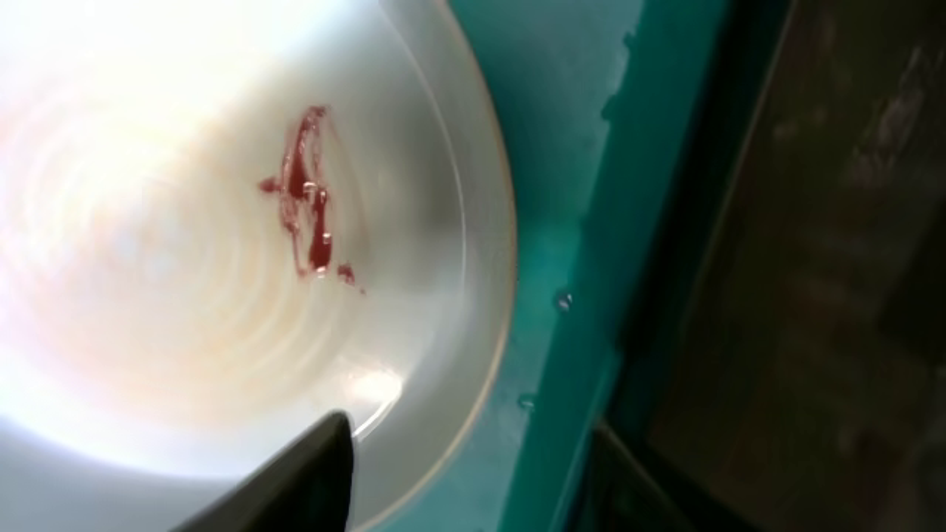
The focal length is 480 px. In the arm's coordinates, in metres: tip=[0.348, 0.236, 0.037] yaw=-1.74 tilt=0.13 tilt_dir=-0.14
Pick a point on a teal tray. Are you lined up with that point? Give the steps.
Teal tray: at (596, 64)
Going straight down, the gripper lands at: (469, 365)
Gap right in the image: about 0.028 m
Gap up in the image: about 0.073 m
Image right, in the arm's axes = (cos(yaw), sin(yaw)) = (cos(-1.74), sin(-1.74)) = (-0.168, -0.986)
Image up, in the arm's axes = (-sin(yaw), cos(yaw)) = (0.986, -0.168)
Move = gap right * image right + gap up * image up = 0.028 * (-0.168, -0.986) + 0.073 * (0.986, -0.168) = (0.067, -0.040) m
New position = tip + move = (0.348, 0.236) + (0.067, -0.040) = (0.415, 0.196) m
Length of the move = sqrt(0.067^2 + (-0.040)^2) = 0.078 m
Lined up (within 0.02 m)? 0.078 >= 0.02, so no
